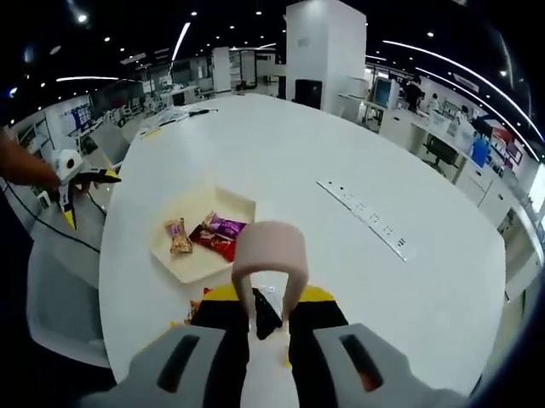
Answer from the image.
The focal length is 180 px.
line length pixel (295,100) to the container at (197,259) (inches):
122
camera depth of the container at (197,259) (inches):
11
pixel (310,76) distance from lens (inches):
93
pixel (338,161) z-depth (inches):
21
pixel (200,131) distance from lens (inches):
31
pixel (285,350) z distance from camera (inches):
7
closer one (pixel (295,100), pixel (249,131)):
pixel (249,131)
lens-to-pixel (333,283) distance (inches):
10
